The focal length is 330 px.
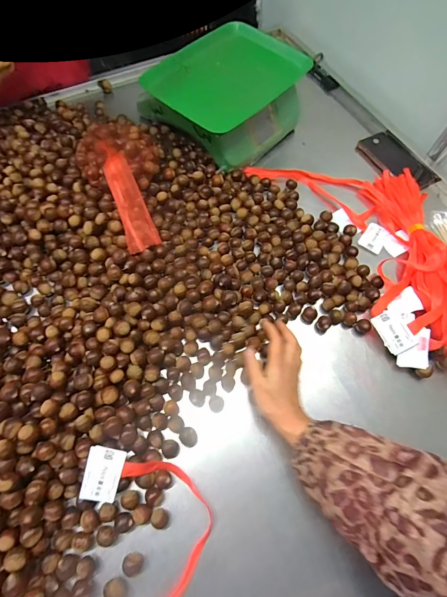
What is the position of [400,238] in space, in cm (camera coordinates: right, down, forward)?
(32.5, -11.0, 60.2)

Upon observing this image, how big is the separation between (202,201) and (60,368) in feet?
1.206

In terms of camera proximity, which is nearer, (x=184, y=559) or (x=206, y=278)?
(x=184, y=559)

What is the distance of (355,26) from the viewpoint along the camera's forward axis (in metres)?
0.705

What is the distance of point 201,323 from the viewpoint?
50.4cm

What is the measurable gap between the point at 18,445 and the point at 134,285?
25.5 cm

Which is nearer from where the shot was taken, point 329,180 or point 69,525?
point 69,525

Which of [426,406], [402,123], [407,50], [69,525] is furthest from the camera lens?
[402,123]

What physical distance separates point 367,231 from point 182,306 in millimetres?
372

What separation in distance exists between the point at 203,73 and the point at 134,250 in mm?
385

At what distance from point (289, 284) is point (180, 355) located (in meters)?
0.212

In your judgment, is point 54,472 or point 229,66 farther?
point 229,66

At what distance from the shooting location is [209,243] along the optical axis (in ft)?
1.891

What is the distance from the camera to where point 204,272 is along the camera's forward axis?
551 mm

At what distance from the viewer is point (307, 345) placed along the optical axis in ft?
1.754

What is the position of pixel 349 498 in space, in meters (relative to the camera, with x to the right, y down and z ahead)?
(0.130, 0.206, 0.339)

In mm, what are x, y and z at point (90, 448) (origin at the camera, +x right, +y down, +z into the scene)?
(-164, 184, 405)

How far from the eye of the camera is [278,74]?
639mm

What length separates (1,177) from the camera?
23.08 inches

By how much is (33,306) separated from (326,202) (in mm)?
553

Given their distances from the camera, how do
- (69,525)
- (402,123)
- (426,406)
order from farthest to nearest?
(402,123) → (426,406) → (69,525)

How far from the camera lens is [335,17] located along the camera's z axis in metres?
0.728

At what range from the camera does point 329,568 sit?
0.406 metres
